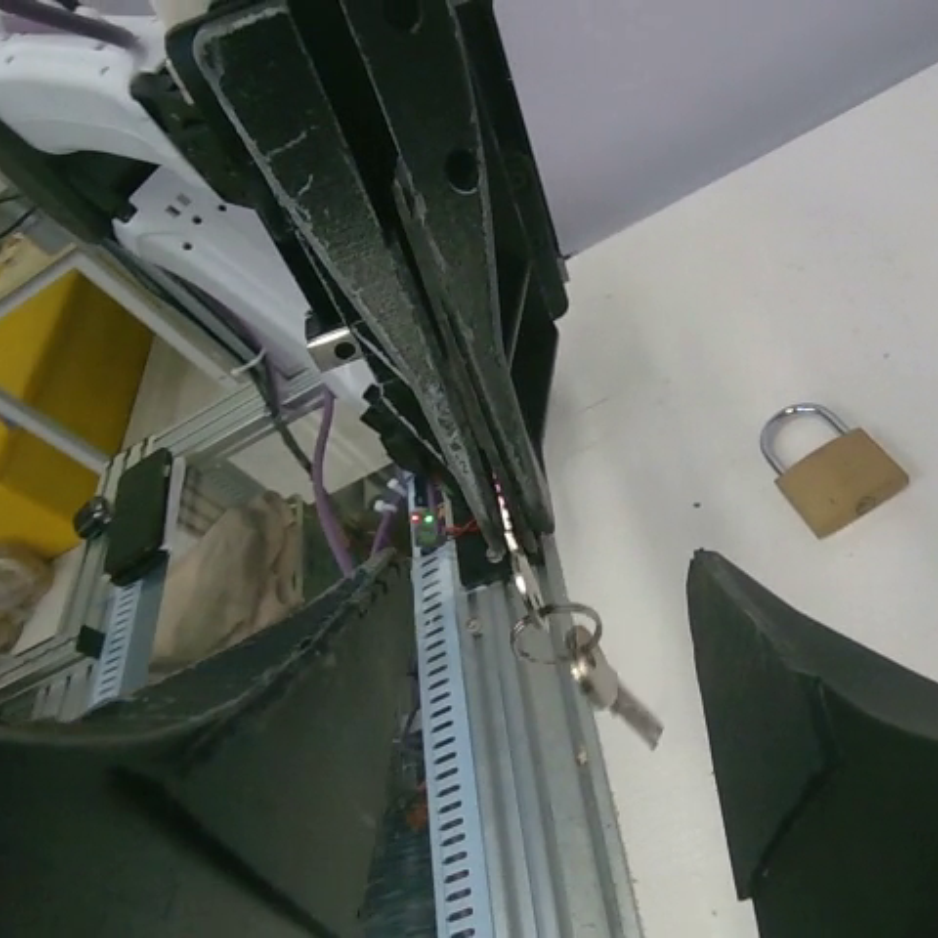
1. I'm about to grab the brass padlock at pixel (849, 477). How wide is it in cm? Digits only.
6.6
2. how far away is the brass padlock at pixel (849, 477) from the camera in this shot
(in cm) Digits only.
47.9
